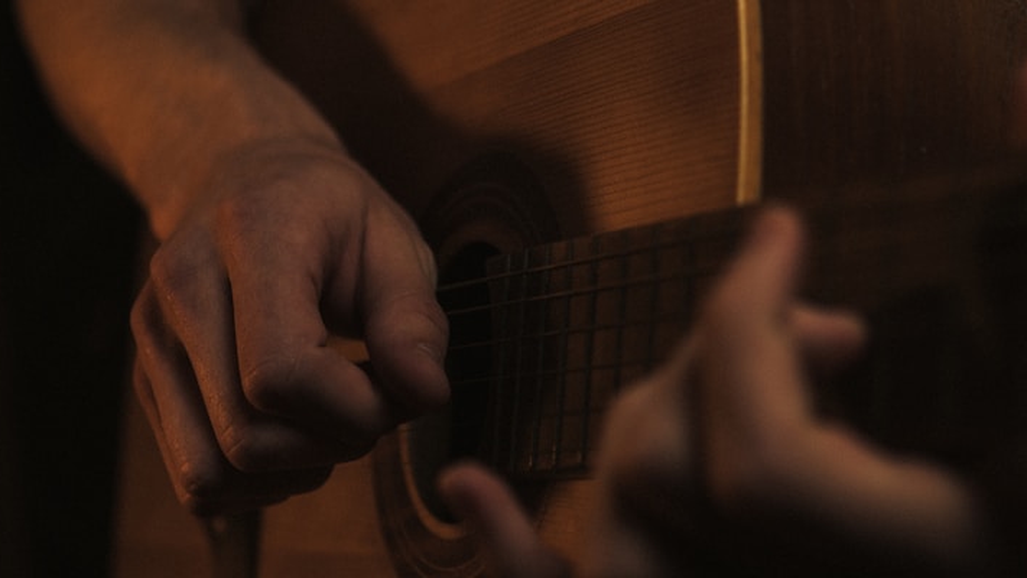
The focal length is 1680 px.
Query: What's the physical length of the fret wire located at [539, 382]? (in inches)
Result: The longest side of the fret wire located at [539, 382] is approximately 2.1 in.
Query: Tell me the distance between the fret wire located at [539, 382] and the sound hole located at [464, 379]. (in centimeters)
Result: Straight-line distance, the fret wire located at [539, 382] to the sound hole located at [464, 379]: 5.4 cm.
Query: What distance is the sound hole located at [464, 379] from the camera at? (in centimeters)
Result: The depth of the sound hole located at [464, 379] is 46.1 cm.
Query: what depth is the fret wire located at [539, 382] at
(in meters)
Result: In camera coordinates, the fret wire located at [539, 382] has a depth of 0.411 m.
